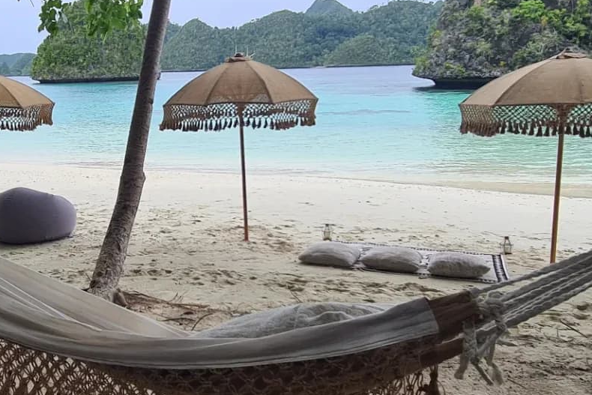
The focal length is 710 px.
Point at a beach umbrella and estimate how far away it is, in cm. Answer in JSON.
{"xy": [571, 106], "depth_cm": 494.6}
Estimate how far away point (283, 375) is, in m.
1.836
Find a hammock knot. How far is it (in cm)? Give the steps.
Position in the image: (483, 339)
Endpoints: (481, 378), (490, 294)
Apparent size = √((490 - 481)² + (378 - 294)²) = 84 px
Real size ≈ 20.9 cm
Distance from the camera = focal length · real size / apparent size = 710 · 20.9 / 84 = 176.7 cm
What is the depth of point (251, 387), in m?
1.861
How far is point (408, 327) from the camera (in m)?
1.753
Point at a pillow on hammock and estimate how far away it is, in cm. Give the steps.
Position in the image: (288, 319)
Endpoints: (195, 334), (385, 306)
Apparent size = √((385 - 195)² + (334 - 306)²) = 192 px
Real size ≈ 54.7 cm
Distance from the camera = focal length · real size / apparent size = 710 · 54.7 / 192 = 202.3 cm
